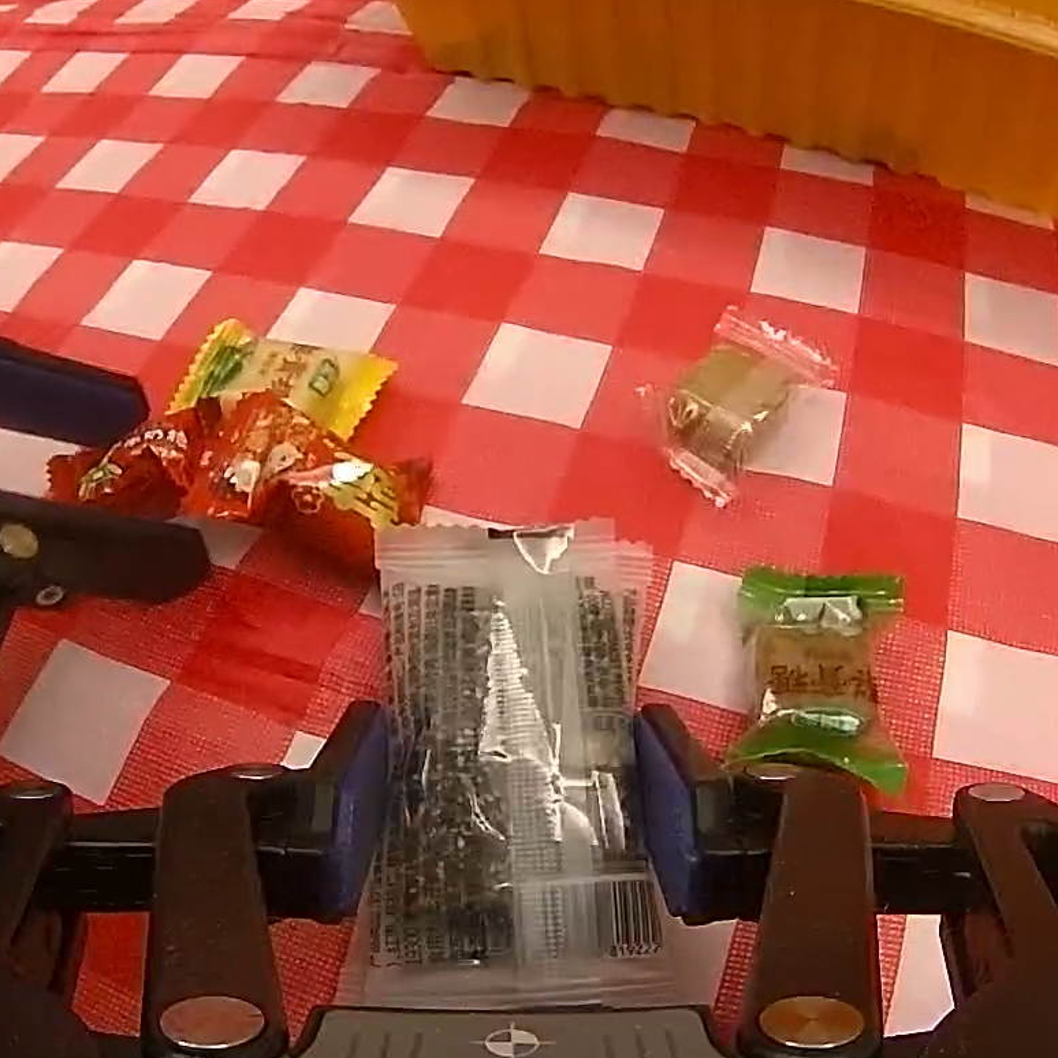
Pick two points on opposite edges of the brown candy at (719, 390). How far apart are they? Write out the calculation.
True size ≈ 2.2 cm
Endpoints: (689, 366), (773, 432)
Apparent size = sqrt((773 - 689)^2 + (432 - 366)^2) = 107 px
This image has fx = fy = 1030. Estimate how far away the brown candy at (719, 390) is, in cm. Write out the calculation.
Distance = focal length * true size / apparent size = 1030 * 2.2 / 107 = 21.2 cm
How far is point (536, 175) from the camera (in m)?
0.278
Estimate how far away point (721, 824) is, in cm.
9.6
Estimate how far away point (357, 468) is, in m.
0.192
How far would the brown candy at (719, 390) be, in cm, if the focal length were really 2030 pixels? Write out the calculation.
Distance = focal length * true size / apparent size = 2030 * 2.2 / 107 = 41.7 cm
